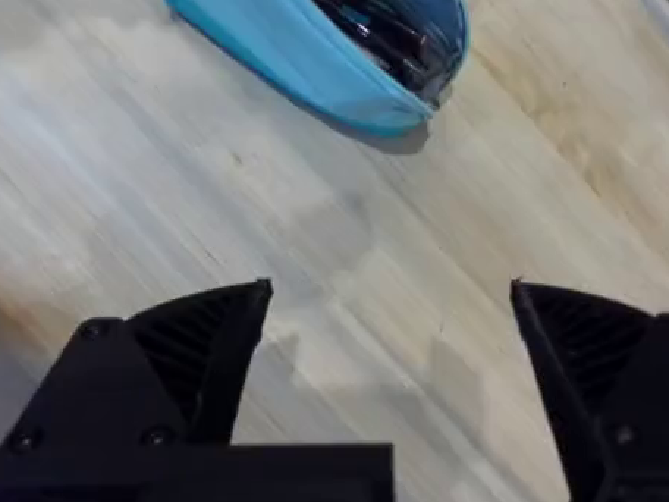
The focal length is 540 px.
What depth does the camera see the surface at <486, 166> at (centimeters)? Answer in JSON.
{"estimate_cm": 44}
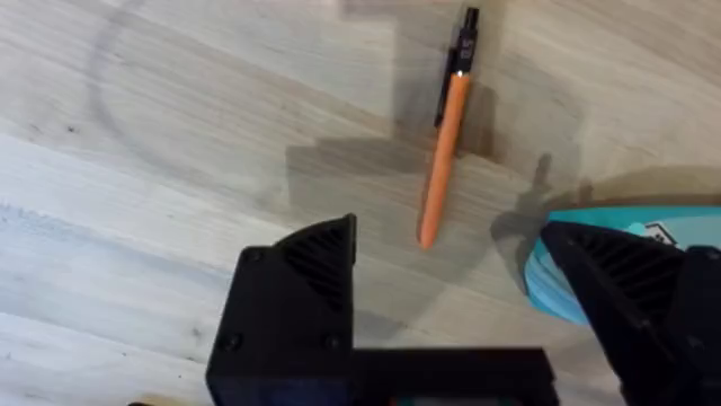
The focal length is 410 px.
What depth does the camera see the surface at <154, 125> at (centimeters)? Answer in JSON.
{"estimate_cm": 24}
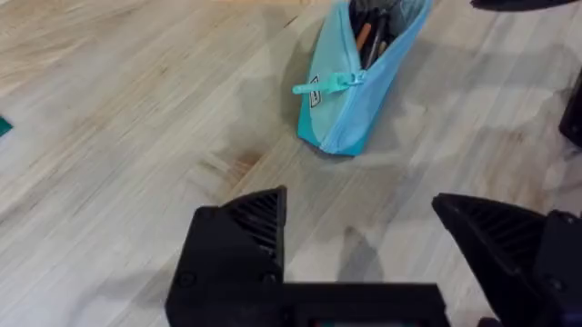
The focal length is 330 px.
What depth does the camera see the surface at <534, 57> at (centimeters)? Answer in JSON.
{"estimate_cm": 50}
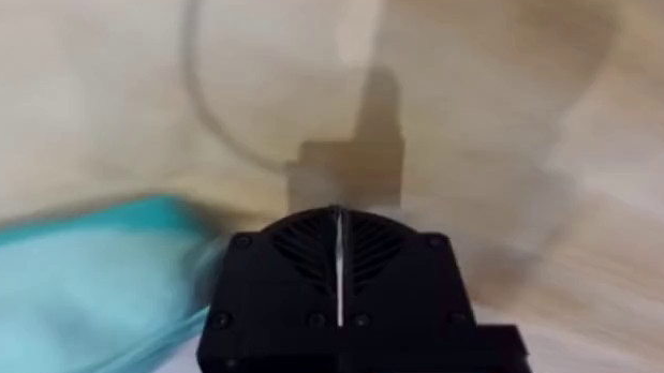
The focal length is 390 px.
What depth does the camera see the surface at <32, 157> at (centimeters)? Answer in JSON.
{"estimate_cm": 21}
